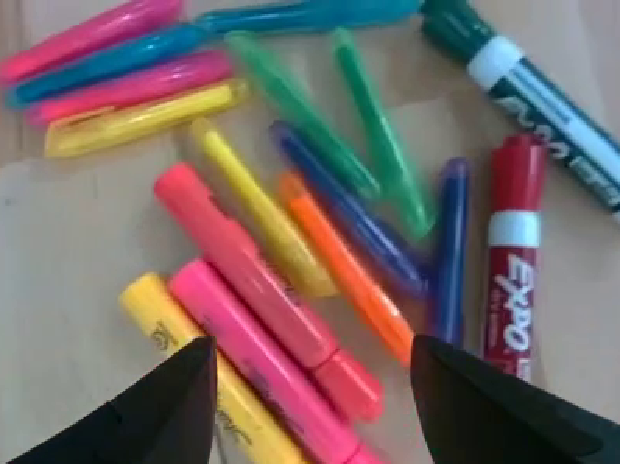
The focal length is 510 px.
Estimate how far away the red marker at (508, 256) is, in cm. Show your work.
True size ≈ 1.6 cm
Edge pixels: (488, 255), (536, 258)
Size in pixels = √((536 − 488)² + (258 − 255)²) = 48 px
Distance = focal length × true size ÷ size in pixels = 510 × 1.6 ÷ 48 = 17.0 cm
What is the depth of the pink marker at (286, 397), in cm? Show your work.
True size ≈ 1.5 cm
Edge pixels: (275, 408), (307, 380)
Size in pixels = √((307 − 275)² + (408 − 380)²) = 43 px
Distance = focal length × true size ÷ size in pixels = 510 × 1.5 ÷ 43 = 17.8 cm
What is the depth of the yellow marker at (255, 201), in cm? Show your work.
True size ≈ 8.7 cm
Edge pixels: (198, 118), (322, 296)
Size in pixels = √((322 − 198)² + (296 − 118)²) = 217 px
Distance = focal length × true size ÷ size in pixels = 510 × 8.7 ÷ 217 = 20.4 cm
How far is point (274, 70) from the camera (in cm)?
19.9
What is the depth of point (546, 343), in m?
0.189
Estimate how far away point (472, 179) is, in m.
0.194
